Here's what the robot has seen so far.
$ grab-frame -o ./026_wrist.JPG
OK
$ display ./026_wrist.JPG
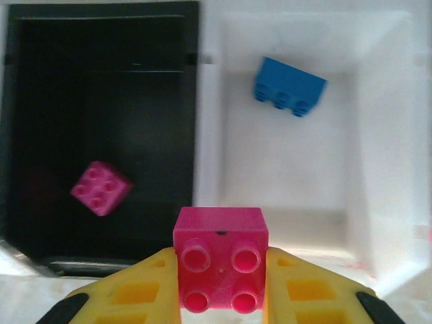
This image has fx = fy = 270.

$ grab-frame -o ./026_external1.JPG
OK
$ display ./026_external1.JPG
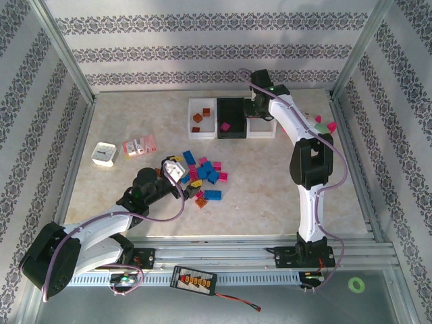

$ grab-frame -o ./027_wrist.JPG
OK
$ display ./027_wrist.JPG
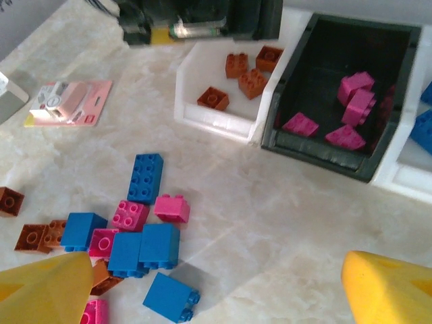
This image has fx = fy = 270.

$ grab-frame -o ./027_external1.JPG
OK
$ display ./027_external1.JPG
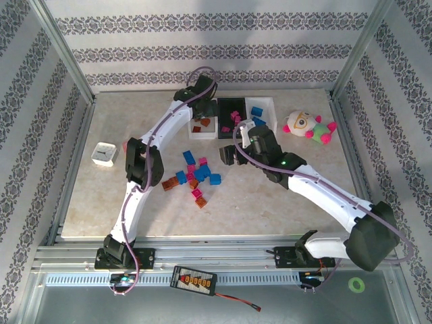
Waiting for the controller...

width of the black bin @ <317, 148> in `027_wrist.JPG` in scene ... 12.0 centimetres
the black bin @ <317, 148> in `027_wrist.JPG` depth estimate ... 28.3 centimetres
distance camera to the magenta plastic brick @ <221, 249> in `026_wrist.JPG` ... 8.5 centimetres
